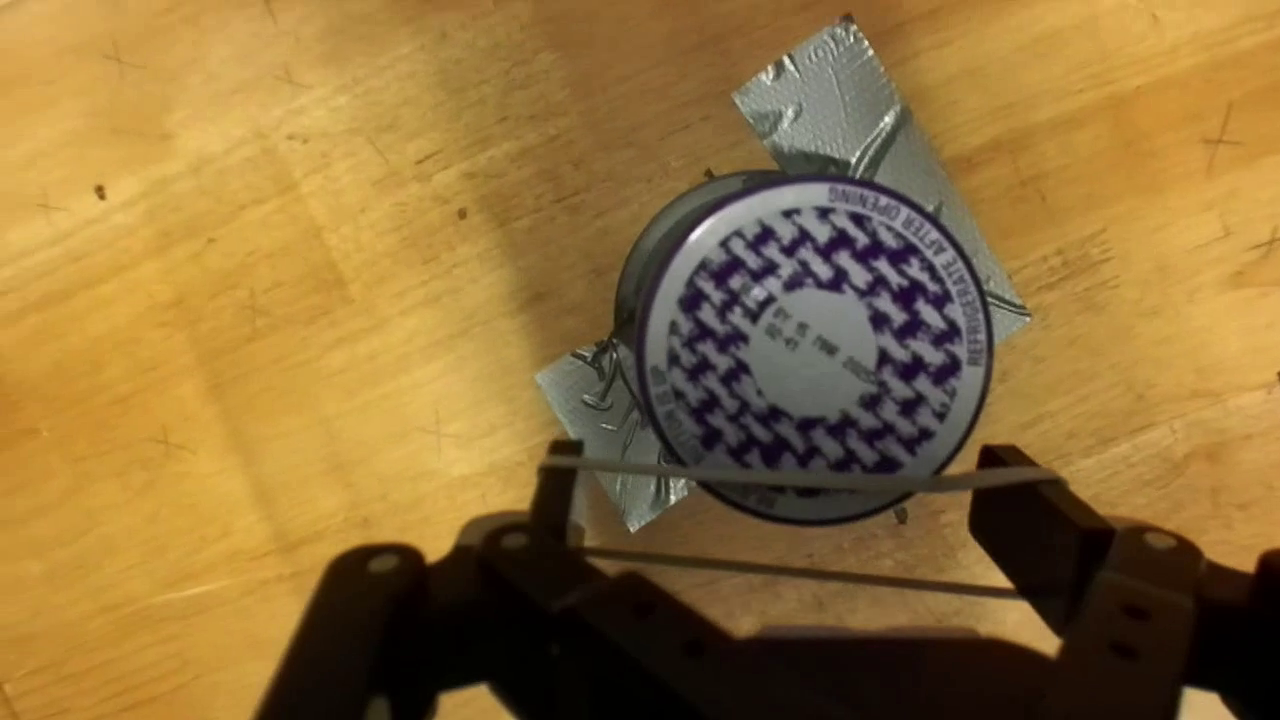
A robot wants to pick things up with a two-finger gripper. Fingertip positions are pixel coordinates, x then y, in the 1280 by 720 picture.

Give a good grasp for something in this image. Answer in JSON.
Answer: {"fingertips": [[620, 413], [973, 437]]}

